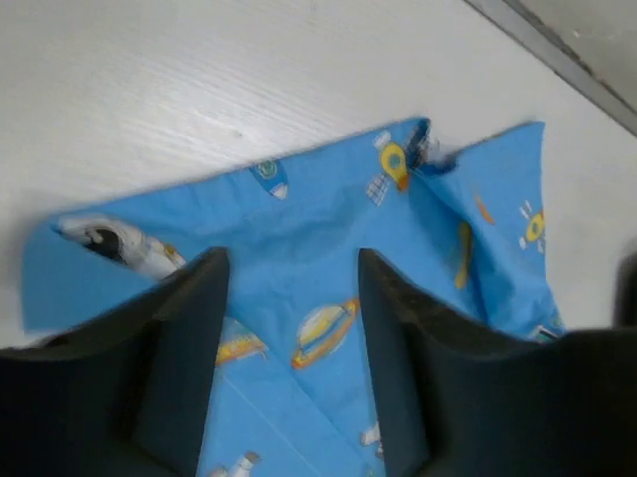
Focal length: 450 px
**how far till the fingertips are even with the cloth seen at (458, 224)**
135 millimetres.

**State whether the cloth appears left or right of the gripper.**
Right.

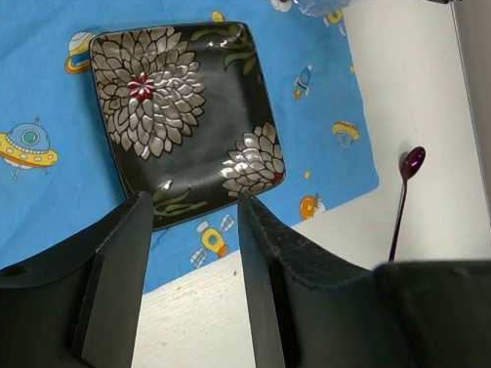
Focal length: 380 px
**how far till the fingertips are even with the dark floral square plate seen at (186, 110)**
213 millimetres.

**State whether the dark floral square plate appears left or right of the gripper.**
Left.

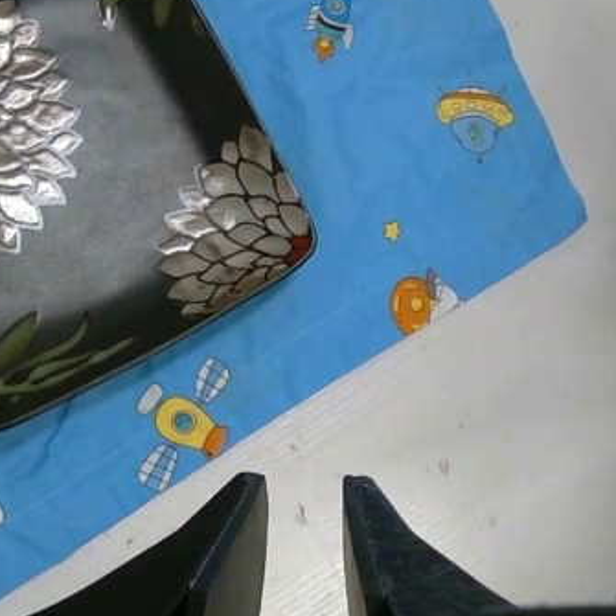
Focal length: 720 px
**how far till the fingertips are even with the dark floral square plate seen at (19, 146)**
212 millimetres.

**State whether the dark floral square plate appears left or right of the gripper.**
Left.

